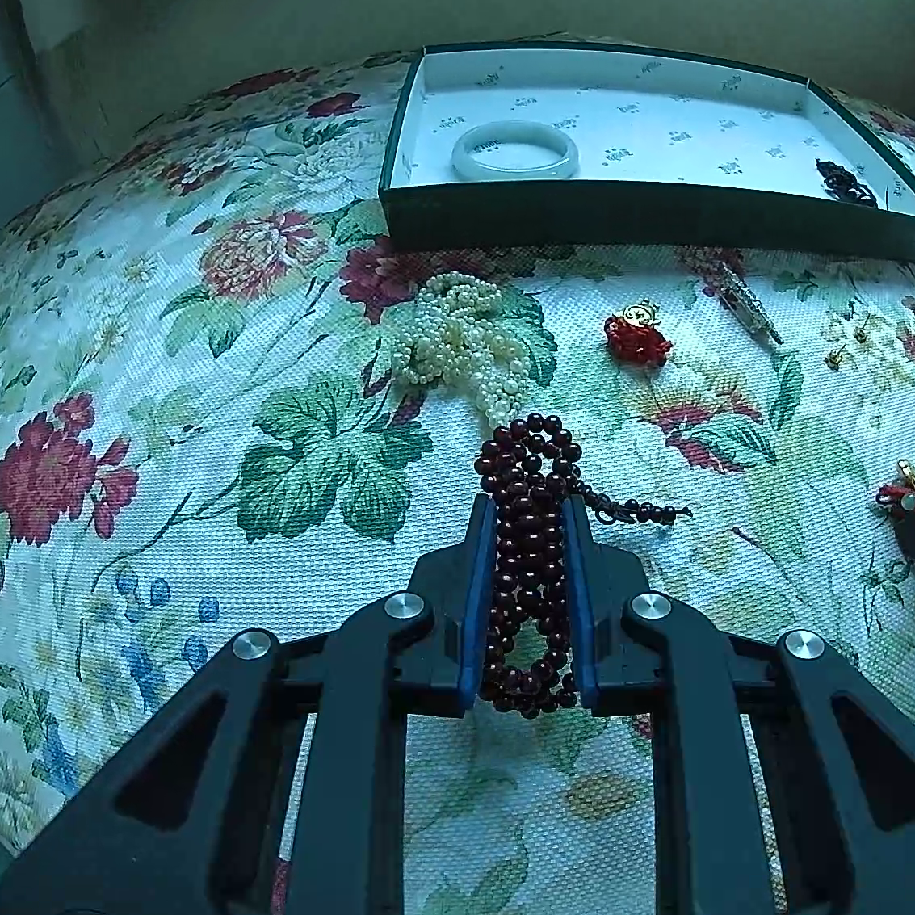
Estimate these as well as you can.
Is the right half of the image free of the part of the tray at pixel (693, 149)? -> no
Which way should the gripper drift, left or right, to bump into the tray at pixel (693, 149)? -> right
